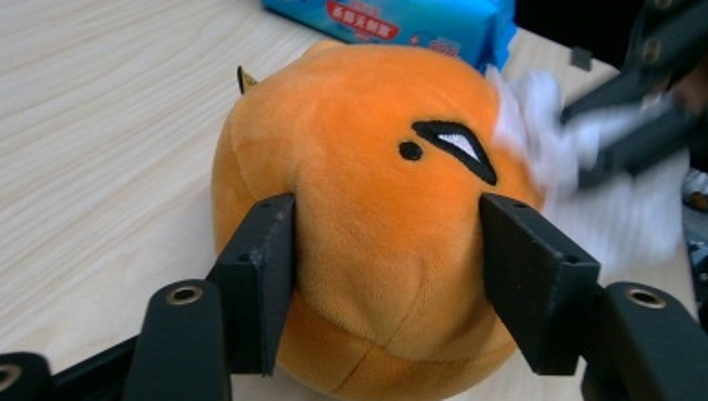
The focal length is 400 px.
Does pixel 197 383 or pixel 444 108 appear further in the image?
pixel 444 108

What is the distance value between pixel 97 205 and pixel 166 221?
1.30 inches

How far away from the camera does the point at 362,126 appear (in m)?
0.10

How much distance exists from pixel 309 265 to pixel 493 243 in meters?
0.04

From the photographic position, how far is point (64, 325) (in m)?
0.15

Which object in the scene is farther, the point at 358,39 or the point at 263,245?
the point at 358,39

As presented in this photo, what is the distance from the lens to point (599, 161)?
0.403 feet

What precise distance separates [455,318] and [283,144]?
0.189ft

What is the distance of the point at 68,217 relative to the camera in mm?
177

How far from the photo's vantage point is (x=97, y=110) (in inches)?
8.74

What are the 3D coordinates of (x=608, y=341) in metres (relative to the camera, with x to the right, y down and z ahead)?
(0.040, 0.022, 0.062)

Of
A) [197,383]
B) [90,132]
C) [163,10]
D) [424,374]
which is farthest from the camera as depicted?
[163,10]

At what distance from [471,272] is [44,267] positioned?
16.9 centimetres

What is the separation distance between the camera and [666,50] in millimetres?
128

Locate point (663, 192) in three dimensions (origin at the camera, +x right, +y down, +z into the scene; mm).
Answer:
(106, -3, 135)

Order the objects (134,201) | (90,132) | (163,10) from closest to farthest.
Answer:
(134,201) → (90,132) → (163,10)

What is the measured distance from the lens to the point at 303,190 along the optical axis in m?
0.09

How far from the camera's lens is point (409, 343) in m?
0.09

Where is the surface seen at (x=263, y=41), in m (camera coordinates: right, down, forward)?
(-0.070, -0.123, 0.304)

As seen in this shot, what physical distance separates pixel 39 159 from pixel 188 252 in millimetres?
93

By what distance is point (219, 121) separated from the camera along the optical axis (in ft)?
0.77

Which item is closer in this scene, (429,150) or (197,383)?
(197,383)

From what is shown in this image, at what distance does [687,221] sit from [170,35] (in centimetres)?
167.3
